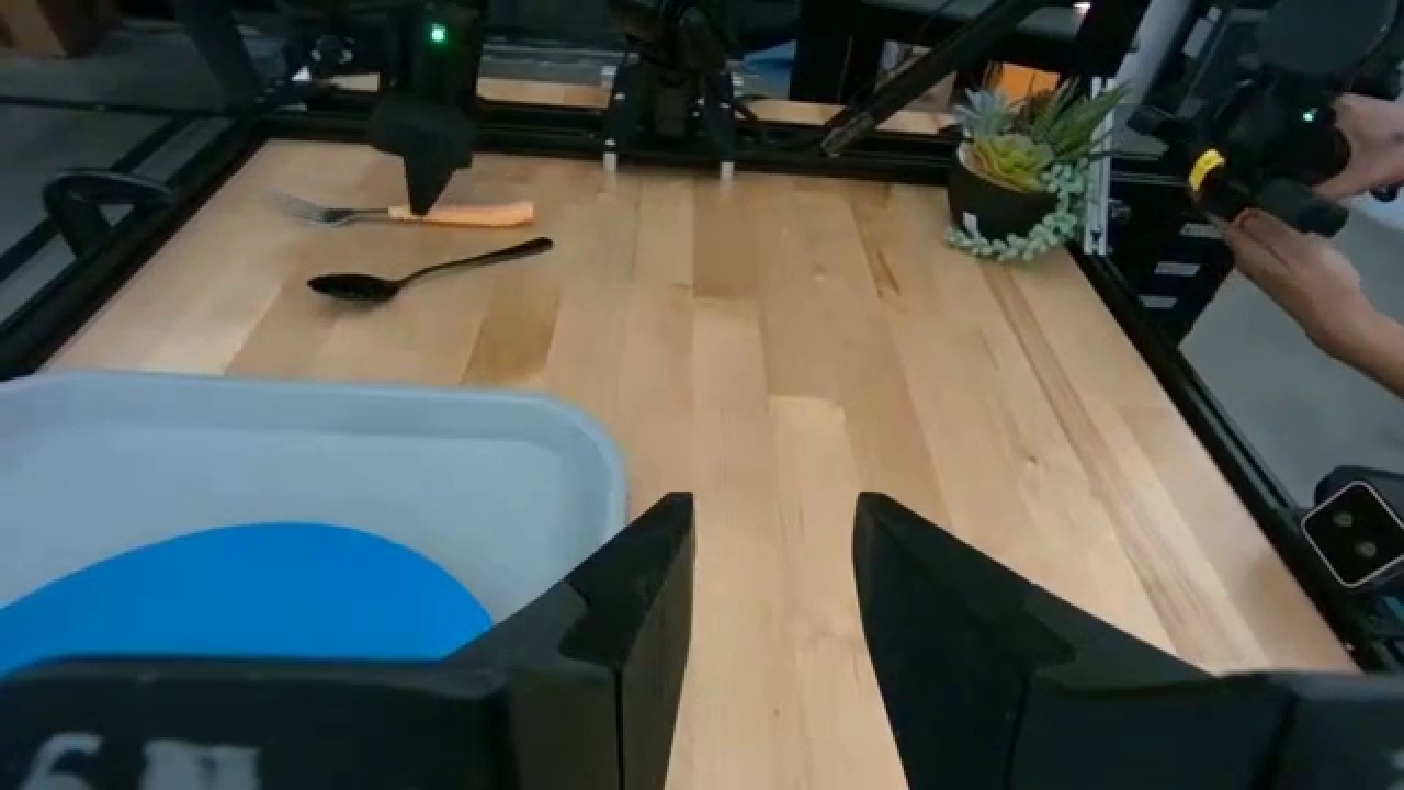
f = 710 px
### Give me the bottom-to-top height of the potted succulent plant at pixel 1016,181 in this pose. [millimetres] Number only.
110

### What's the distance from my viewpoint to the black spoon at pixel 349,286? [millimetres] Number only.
477

